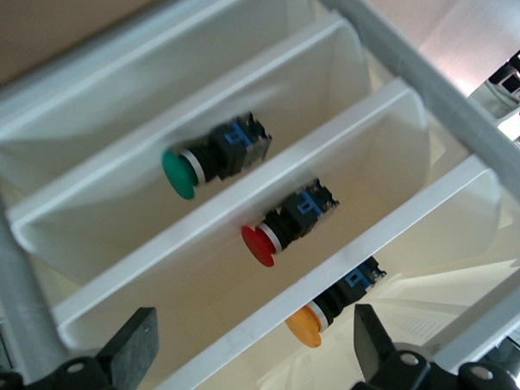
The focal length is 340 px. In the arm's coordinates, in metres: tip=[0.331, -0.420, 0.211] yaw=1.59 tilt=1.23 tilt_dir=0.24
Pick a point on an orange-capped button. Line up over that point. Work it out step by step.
Orange-capped button: at (303, 328)
Spot straight below the gripper: (81, 25)
Gap right in the image ≈ 0.014 m
Gap up in the image ≈ -0.078 m
Image right, in the arm's axes = (cos(yaw), sin(yaw)) = (cos(1.59), sin(1.59)) = (-0.019, 1.000)
Image up, in the arm's axes = (-sin(yaw), cos(yaw)) = (-1.000, -0.019)
Move = gap right * image right + gap up * image up = 0.014 * (-0.019, 1.000) + (-0.078) * (-1.000, -0.019) = (0.078, 0.015) m
New position = tip + move = (0.331, -0.420) + (0.078, 0.015) = (0.409, -0.405) m
Length of the move = sqrt(0.078^2 + 0.015^2) = 0.079 m
Lined up before the move (within 0.02 m)? 0.079 >= 0.02, so no
